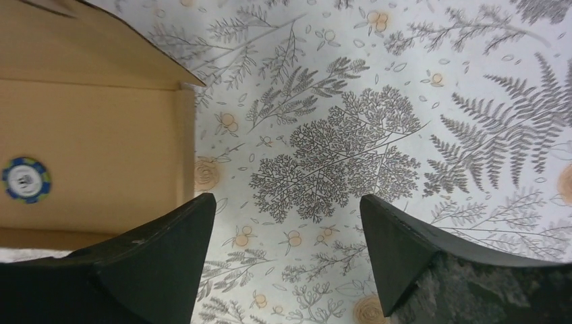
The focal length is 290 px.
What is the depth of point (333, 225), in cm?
25.9
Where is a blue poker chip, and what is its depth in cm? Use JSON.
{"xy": [26, 180], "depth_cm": 25.0}
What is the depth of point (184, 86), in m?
0.24
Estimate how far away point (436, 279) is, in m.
0.07
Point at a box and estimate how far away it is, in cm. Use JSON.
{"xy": [98, 94], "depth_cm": 23.8}
